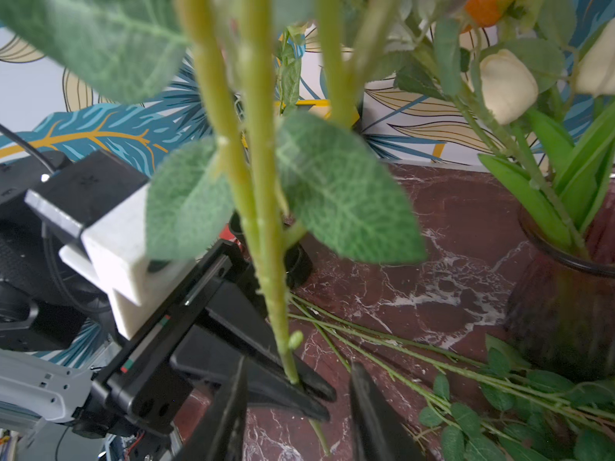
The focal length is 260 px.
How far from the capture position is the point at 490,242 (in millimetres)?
444

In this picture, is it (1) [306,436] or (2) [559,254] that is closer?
(2) [559,254]

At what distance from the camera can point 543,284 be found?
0.256m

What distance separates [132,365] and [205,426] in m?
0.084

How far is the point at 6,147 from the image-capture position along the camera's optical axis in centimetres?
49.0

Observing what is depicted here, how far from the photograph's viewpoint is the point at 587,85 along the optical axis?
177 millimetres

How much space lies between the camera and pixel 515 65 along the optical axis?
0.176 meters

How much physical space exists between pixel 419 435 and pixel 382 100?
588mm

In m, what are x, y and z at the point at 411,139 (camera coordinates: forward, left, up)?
(0.630, -0.247, 0.204)

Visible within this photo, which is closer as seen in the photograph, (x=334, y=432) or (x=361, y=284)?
(x=334, y=432)

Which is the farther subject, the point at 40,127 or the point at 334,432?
the point at 40,127

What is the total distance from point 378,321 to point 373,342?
0.033m

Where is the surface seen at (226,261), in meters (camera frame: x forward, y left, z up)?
(0.172, 0.054, -0.019)

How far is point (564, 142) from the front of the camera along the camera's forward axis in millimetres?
194

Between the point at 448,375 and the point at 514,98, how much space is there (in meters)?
0.324

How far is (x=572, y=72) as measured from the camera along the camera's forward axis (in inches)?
7.22

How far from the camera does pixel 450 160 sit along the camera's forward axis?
0.604 metres
